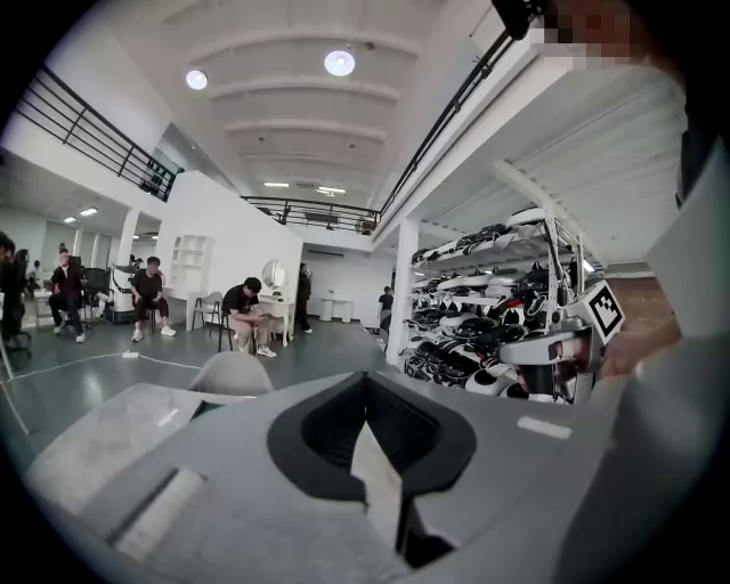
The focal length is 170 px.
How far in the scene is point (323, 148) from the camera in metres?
5.186

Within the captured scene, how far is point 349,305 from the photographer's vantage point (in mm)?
5847

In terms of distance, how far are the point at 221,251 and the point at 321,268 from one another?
3142 mm

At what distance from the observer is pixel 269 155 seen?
5.319m

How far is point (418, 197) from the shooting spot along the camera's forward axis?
7.258 feet

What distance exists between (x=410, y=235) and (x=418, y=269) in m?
0.669

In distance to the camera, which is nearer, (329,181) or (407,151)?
(407,151)

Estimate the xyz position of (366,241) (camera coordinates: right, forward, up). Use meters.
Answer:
(0.091, 5.113, 1.422)

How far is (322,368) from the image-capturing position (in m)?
2.323

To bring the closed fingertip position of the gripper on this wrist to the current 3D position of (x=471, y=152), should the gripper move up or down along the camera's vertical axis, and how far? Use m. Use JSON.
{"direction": "up", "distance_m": 1.232}

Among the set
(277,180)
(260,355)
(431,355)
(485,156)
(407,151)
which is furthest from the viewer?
(277,180)

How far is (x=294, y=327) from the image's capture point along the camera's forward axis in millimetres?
4186

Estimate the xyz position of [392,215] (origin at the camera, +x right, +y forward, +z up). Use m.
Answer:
(0.583, 3.256, 1.459)

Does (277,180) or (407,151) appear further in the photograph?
(277,180)

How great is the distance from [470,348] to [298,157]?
794.0cm

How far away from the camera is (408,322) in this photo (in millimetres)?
2319

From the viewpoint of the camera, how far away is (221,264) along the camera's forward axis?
2.993 metres

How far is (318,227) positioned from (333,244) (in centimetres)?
68.4

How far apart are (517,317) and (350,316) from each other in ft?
16.396

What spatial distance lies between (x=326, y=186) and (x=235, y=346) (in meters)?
7.788

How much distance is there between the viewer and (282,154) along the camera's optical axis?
5.343 meters

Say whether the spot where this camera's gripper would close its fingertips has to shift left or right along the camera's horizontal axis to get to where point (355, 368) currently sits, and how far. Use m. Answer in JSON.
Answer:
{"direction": "left", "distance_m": 0.136}

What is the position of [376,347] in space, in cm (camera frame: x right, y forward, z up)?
(29.0, 364.1, -130.1)

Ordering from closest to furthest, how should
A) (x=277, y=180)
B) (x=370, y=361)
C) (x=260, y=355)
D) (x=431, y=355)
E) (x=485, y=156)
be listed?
(x=485, y=156), (x=431, y=355), (x=260, y=355), (x=370, y=361), (x=277, y=180)

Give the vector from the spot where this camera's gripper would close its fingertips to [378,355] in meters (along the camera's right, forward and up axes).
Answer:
(0.267, 3.037, -1.233)

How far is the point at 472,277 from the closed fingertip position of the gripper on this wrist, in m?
1.624

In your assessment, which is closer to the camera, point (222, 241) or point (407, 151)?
point (222, 241)
